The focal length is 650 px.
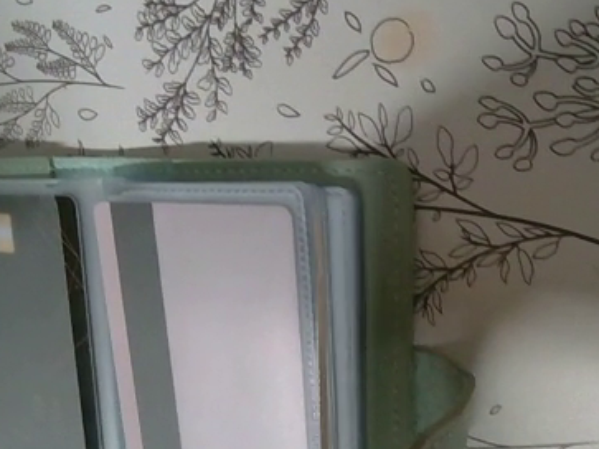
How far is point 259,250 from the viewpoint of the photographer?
0.452ft

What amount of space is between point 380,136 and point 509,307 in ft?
0.14

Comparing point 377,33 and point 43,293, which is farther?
point 43,293

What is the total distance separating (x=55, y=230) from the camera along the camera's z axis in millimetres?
174

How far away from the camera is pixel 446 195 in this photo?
5.11 inches

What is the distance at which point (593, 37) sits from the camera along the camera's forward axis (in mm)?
112

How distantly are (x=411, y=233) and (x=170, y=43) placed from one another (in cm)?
7.4

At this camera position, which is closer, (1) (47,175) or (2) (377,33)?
(2) (377,33)

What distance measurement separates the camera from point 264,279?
0.14 meters

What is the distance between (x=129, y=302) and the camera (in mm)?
158

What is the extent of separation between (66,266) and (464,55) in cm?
11.5

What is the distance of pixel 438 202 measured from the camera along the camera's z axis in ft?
0.43

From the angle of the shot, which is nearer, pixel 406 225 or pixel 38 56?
pixel 406 225

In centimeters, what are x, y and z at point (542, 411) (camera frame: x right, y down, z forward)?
(4.9, 3.8, 12.8)

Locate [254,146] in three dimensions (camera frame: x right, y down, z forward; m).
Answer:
(-0.010, -0.018, 0.150)

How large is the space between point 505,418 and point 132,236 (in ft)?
0.30

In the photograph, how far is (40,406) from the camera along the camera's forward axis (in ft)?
0.61

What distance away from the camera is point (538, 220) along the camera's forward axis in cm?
12.2

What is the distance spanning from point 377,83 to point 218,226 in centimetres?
4.5

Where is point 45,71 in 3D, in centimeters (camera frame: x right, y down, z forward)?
(-6.9, -4.1, 17.8)

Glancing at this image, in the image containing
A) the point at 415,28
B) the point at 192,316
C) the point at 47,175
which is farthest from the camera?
the point at 47,175

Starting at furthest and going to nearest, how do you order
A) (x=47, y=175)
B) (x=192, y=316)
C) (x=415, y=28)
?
(x=47, y=175), (x=192, y=316), (x=415, y=28)

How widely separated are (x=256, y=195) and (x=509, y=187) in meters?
0.05
